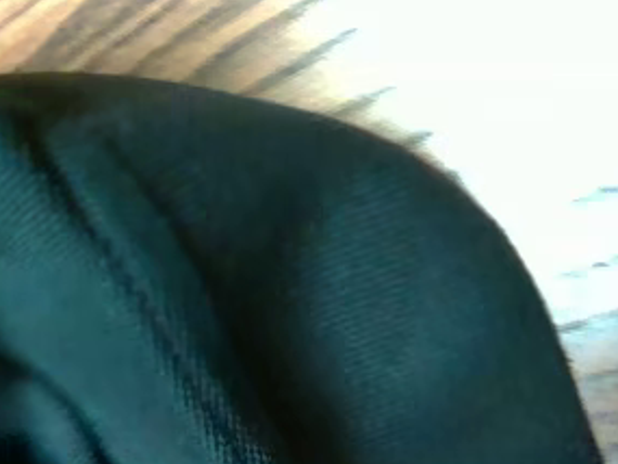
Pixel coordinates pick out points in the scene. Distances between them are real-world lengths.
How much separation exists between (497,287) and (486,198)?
15 millimetres

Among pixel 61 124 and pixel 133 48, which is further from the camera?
pixel 133 48

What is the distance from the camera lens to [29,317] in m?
0.105

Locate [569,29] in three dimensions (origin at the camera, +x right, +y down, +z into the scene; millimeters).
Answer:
(39, -30, 110)

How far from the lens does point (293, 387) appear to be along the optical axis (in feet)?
0.364

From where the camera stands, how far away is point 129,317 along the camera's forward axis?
0.099 m

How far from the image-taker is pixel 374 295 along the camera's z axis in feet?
0.370

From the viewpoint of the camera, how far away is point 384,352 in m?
0.112

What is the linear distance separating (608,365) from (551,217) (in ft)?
0.080

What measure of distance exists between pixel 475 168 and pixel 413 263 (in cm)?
1.9

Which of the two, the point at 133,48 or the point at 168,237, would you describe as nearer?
the point at 168,237

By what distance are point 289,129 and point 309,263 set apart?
0.076 ft

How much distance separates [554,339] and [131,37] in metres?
0.099

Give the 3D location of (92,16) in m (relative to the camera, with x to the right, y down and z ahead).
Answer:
(-0.046, -0.045, 0.148)

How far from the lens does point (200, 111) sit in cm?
11.7

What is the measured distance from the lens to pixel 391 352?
0.112 meters

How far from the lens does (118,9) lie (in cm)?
14.5

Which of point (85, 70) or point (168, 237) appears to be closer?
point (168, 237)

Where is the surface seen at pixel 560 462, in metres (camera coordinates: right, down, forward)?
(0.039, 0.036, 0.110)

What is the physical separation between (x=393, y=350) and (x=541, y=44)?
5.2 cm

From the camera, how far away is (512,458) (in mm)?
111
